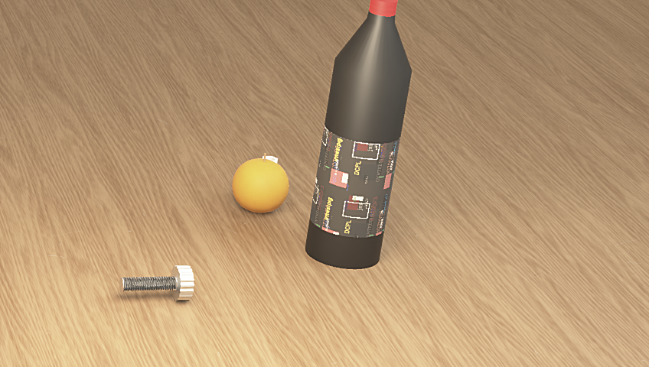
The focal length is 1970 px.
Range to the bolt @ column 172, row 283? Use a full sentence. -> Measured from the camera, the bolt @ column 172, row 283 is 2.10 metres away.
What distance is the bottle @ column 360, row 144 from the camera at? Use a full sentence. -> Seen from the camera, the bottle @ column 360, row 144 lies at a depth of 2.20 metres.
What depth does the camera see the spot at pixel column 324, row 139 at? Use a full sentence. -> In camera coordinates, the spot at pixel column 324, row 139 has a depth of 2.23 metres.
Looking at this photo, would you say the spot at pixel column 524, row 303 is nearer to the camera than the spot at pixel column 410, row 40? (Y/N) -> Y
Is the spot at pixel column 7, row 128 less than 4 metres from the camera? (Y/N) -> Y
How far into the scene is the spot at pixel column 398, row 131, counting from the camera? Use a full sentence. -> The spot at pixel column 398, row 131 sits 2.22 metres from the camera.
